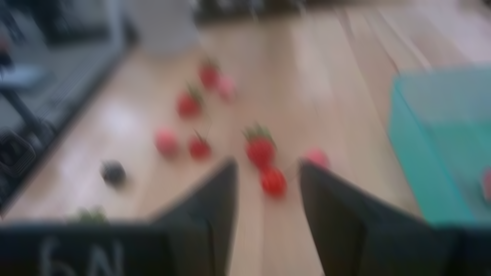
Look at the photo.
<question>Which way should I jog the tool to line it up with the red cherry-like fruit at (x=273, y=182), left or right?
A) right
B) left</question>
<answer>A</answer>
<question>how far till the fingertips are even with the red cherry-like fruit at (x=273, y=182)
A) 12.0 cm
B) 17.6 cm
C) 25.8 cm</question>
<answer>A</answer>
